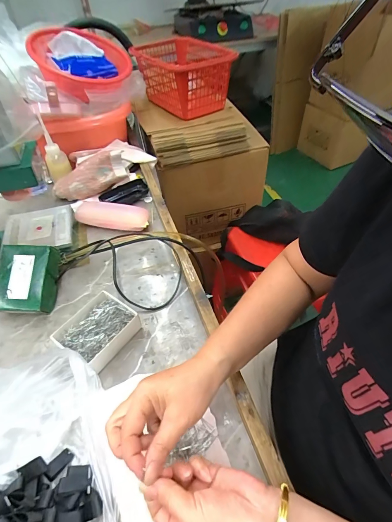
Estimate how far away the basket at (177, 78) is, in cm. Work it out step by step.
Opposite edges: (130, 53), (238, 53)
Physical size ~ 30.1 cm
Size in pixels = 238 - 130 = 108 px
Focal length ~ 300 px
Depth = focal length * physical size / size in pixels = 300 * 30.1 / 108 = 83.6 cm
